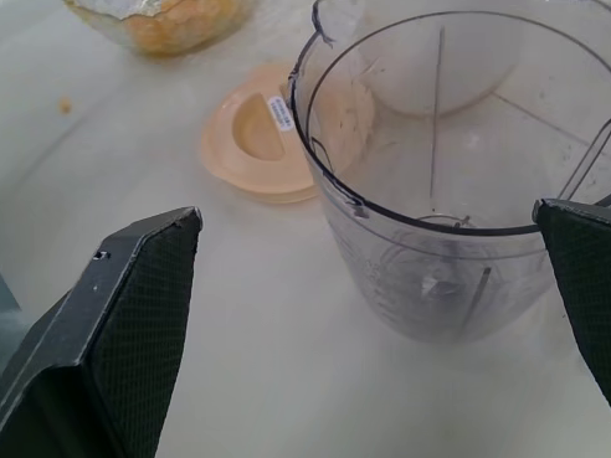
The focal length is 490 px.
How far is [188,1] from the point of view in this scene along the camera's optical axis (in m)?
0.397

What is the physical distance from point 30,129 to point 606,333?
1.532 feet

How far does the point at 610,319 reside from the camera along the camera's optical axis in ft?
0.256

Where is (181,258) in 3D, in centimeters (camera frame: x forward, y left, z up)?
(9.0, 2.2, -0.5)

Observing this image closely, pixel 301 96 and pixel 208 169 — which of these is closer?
pixel 301 96

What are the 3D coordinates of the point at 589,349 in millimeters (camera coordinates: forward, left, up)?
(86, -49, -21)

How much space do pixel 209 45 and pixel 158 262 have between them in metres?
0.411

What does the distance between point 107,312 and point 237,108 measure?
0.323 m

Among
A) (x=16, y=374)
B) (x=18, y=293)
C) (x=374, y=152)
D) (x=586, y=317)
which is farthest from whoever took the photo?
(x=18, y=293)

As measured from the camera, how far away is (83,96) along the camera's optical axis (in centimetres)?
43.8

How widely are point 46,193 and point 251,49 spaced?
21.0cm

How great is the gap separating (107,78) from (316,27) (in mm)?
330

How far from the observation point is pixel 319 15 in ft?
0.586

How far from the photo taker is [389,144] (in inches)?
10.26

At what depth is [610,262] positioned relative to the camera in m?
0.077

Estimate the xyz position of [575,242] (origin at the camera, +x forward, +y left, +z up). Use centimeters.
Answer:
(8.8, -4.9, -0.2)

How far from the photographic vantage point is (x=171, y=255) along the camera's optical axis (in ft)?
0.279

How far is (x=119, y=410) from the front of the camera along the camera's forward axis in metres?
0.065

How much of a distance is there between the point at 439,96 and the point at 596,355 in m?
0.172

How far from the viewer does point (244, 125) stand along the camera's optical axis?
14.64 inches

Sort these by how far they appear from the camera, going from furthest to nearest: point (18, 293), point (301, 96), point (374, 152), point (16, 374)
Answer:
point (18, 293) > point (374, 152) > point (301, 96) > point (16, 374)

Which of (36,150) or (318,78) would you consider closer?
(318,78)

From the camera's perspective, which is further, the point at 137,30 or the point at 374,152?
the point at 137,30
